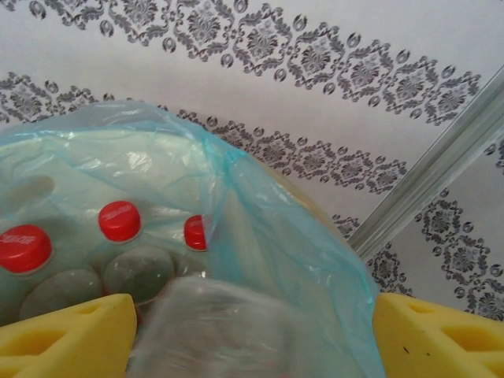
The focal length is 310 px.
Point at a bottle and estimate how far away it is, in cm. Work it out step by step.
Pixel: (134, 264)
Endpoints: (100, 276), (151, 237)
Span in the image = √((151 - 100)² + (276 - 237)²) = 64 px
Actual span ≈ 5.6 cm
Distance = focal length · actual span / span in the image = 310 · 5.6 / 64 = 27.1 cm
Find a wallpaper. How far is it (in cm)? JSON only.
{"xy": [445, 259], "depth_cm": 40.5}
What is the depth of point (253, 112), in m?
0.370
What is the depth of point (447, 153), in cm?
40.4
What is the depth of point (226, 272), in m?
0.251
